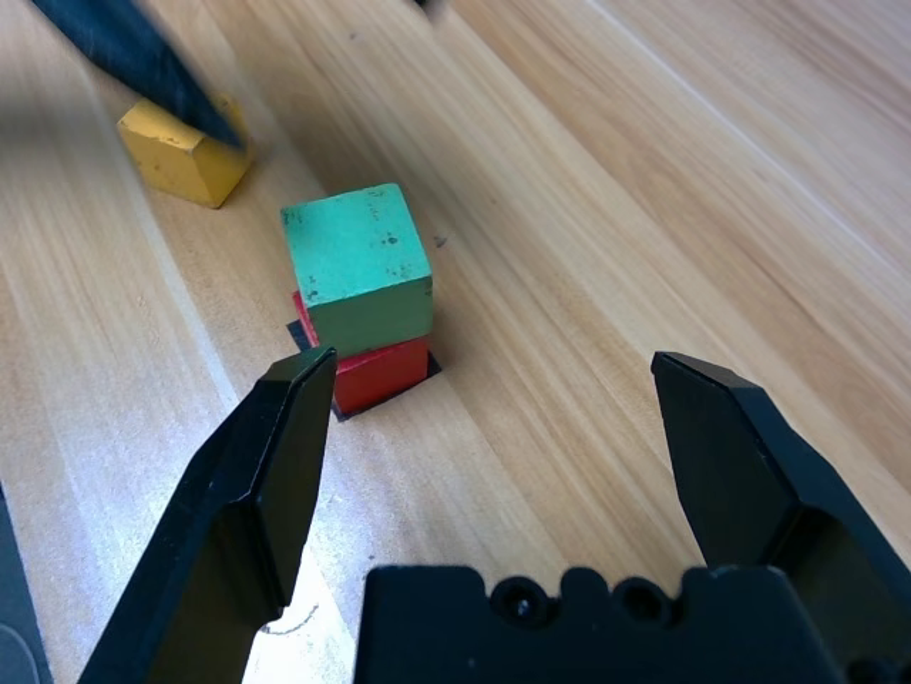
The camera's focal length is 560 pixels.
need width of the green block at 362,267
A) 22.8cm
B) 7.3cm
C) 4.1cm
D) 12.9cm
C
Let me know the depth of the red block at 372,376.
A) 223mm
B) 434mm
A
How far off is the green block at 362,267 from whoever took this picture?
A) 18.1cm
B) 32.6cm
A
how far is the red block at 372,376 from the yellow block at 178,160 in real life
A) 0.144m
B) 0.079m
A
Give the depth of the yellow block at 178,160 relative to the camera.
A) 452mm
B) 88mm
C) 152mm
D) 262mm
D
